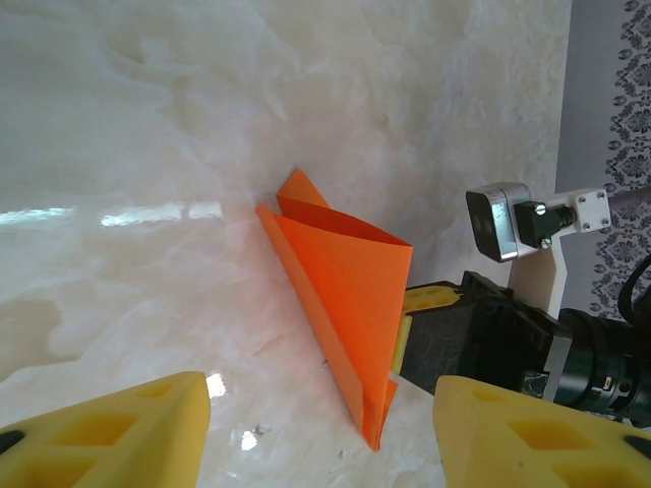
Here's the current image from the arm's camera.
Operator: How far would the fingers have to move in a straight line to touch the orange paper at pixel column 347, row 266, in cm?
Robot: 9.0cm.
